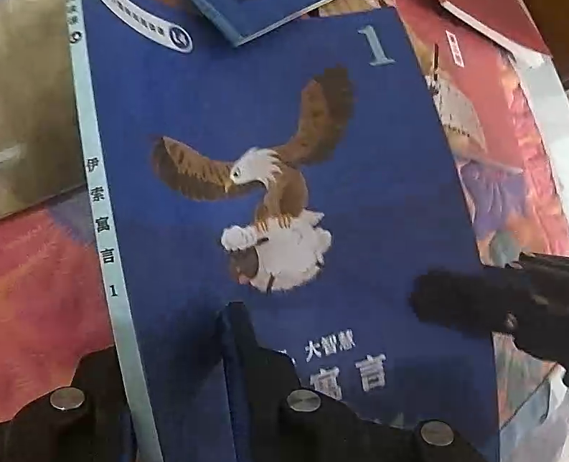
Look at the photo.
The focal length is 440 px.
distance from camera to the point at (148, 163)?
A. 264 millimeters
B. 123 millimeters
B.
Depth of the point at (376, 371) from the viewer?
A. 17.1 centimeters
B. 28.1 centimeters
A.
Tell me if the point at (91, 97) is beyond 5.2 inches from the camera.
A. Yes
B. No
B.
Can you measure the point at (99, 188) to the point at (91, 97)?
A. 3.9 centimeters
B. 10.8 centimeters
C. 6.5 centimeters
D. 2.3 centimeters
D.
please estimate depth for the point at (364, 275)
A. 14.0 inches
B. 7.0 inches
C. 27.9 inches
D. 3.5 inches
B.
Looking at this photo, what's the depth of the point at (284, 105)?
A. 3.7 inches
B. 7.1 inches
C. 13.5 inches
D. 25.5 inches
B.
